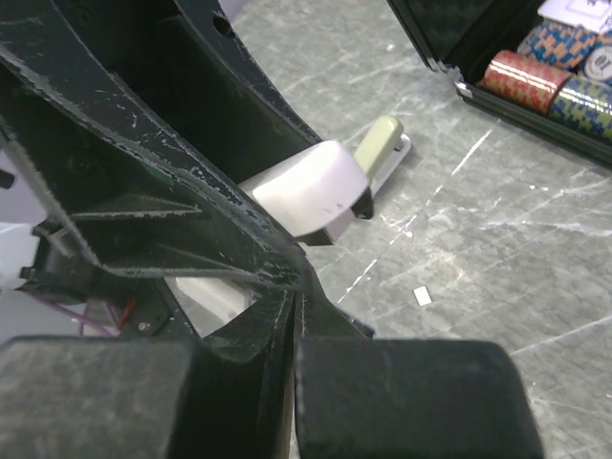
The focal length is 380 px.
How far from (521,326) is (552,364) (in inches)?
1.38

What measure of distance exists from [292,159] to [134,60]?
69 mm

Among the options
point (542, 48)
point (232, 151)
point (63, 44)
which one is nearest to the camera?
point (63, 44)

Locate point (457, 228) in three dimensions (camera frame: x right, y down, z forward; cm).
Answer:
(14.2, 0.1, 36.7)

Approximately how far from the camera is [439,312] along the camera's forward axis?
348 millimetres

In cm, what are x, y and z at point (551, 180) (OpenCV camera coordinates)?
(22.0, -4.4, 34.4)

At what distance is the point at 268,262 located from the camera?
106mm

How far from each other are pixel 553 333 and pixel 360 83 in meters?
0.354

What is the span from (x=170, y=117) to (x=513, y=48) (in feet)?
1.259

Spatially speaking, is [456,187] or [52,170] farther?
[456,187]

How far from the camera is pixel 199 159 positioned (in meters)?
0.102

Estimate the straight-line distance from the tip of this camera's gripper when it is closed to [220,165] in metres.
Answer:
0.054

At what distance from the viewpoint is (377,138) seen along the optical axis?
386 millimetres

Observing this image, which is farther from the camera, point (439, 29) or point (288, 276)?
point (439, 29)

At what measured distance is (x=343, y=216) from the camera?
0.108 m

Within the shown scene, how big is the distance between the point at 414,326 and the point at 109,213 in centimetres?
30.0

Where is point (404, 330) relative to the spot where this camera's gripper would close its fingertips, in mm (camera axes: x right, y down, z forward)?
(92, 79, 207)

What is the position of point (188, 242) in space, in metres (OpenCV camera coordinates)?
(-0.041, 0.005, 0.124)

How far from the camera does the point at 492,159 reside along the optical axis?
0.375 m

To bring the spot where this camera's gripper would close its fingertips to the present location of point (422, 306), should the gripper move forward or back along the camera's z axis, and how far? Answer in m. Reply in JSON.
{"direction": "forward", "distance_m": 0.208}

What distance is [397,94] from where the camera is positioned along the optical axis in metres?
0.453

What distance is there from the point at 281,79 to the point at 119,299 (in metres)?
0.385

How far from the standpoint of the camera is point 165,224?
12.6 cm

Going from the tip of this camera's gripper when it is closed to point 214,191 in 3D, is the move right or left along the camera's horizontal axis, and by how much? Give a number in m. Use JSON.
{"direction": "left", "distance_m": 0.021}

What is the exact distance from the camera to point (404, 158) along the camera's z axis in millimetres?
419

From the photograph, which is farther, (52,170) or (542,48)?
(542,48)

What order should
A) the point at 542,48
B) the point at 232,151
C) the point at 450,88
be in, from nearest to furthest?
the point at 232,151, the point at 542,48, the point at 450,88
